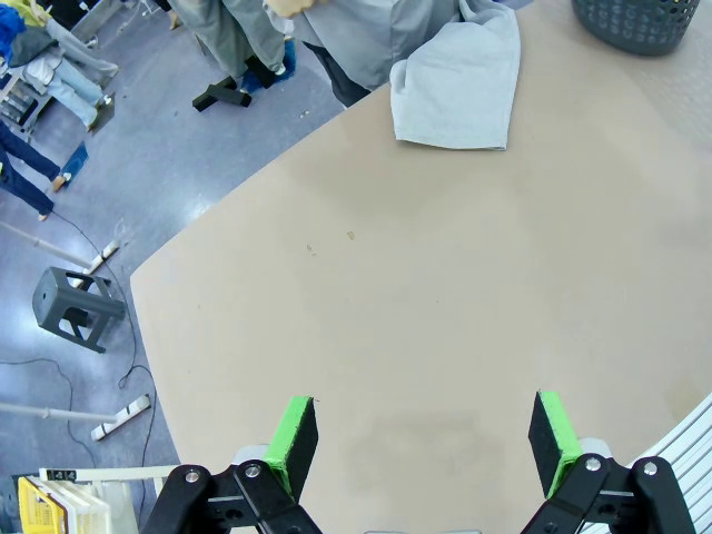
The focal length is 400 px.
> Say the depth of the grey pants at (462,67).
about 0.507 m
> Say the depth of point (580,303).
about 0.378 m
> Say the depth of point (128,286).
about 1.827 m
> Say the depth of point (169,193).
about 1.897 m
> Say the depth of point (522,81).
about 0.472 m
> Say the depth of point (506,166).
about 0.449 m
